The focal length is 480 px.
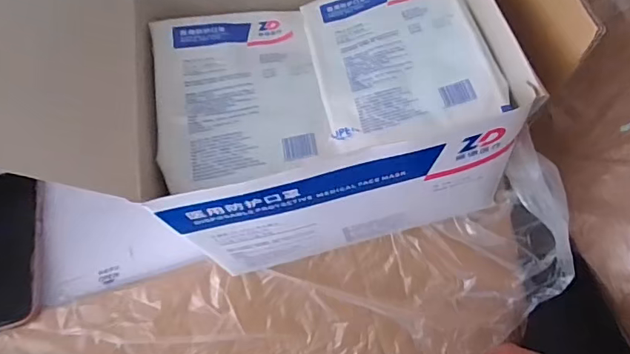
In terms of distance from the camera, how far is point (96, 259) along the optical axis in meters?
0.519

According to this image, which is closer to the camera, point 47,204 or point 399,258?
point 399,258

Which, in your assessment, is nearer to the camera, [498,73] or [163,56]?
[498,73]

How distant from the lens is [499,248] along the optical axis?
1.532ft

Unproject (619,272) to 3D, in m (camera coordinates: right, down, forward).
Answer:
(0.341, 0.108, 0.502)

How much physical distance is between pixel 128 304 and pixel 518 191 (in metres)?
0.378

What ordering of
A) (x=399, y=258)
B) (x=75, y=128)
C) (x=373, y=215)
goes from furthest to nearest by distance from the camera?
(x=399, y=258) > (x=373, y=215) > (x=75, y=128)

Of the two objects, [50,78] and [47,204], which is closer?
[50,78]

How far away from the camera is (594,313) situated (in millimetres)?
532

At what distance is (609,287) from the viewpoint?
0.511 metres

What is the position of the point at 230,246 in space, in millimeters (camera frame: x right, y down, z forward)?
(-64, 53, 395)

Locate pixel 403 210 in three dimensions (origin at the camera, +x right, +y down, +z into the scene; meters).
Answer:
(0.076, 0.028, 0.401)

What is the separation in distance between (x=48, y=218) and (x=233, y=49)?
274 millimetres

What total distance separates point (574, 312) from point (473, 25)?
0.400m

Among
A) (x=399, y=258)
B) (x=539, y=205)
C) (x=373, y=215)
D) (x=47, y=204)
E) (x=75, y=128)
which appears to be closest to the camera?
(x=75, y=128)

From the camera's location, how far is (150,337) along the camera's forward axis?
1.548 ft

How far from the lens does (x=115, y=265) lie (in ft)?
1.687

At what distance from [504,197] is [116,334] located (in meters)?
0.386

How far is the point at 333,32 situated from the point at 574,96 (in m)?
0.334

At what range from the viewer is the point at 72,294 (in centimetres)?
49.5

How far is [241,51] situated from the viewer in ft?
1.306

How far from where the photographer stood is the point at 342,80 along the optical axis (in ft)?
1.215

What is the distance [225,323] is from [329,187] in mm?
215
